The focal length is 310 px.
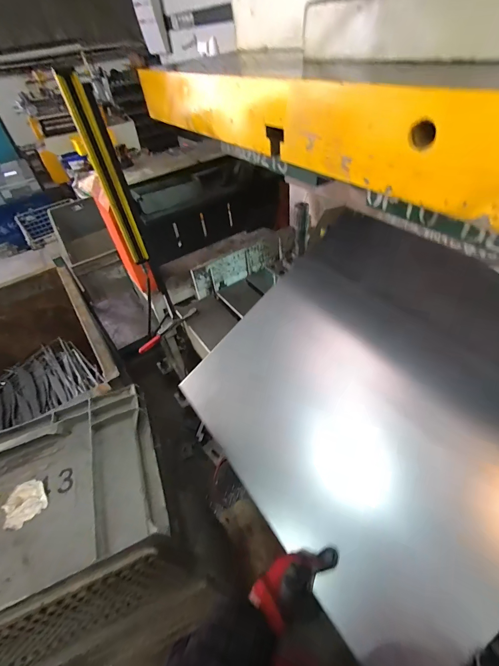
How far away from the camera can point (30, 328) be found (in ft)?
5.740

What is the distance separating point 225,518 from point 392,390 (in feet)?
3.018

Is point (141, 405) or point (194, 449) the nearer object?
point (141, 405)

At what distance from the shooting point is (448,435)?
2.129ft

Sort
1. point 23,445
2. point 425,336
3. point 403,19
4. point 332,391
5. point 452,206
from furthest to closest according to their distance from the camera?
point 332,391
point 425,336
point 23,445
point 403,19
point 452,206

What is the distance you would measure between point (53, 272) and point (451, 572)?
1962 millimetres

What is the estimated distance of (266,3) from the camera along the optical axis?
2.017 ft

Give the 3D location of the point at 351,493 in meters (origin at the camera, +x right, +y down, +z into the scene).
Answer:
(0.256, 0.402, 0.772)

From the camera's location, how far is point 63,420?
20.71 inches

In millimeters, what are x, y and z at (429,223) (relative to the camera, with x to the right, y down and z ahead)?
(203, -124, 349)

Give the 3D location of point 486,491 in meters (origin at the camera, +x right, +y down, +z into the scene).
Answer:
(0.448, 0.299, 0.582)

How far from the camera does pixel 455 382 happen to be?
635 millimetres

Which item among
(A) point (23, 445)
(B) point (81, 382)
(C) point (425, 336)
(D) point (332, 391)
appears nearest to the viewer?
(A) point (23, 445)

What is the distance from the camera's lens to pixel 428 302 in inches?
25.67

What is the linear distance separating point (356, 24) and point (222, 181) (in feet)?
3.228

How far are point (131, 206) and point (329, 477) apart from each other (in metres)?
1.066

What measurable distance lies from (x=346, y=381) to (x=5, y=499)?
0.696m

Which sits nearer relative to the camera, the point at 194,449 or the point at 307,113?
the point at 307,113

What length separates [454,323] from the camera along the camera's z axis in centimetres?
62.8

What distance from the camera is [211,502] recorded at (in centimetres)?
138.9

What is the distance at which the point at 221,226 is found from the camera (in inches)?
57.32

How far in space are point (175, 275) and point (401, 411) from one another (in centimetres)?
105.3

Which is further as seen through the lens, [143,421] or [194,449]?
[194,449]
